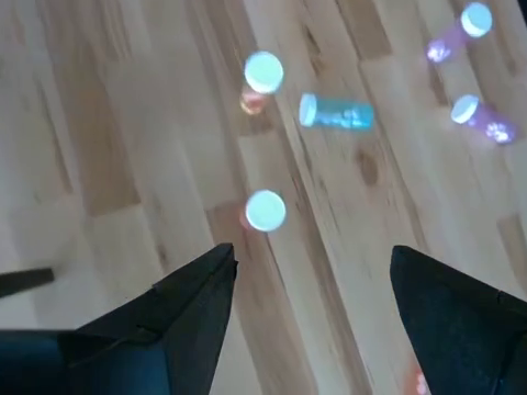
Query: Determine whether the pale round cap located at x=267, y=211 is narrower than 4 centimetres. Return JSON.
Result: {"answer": true}
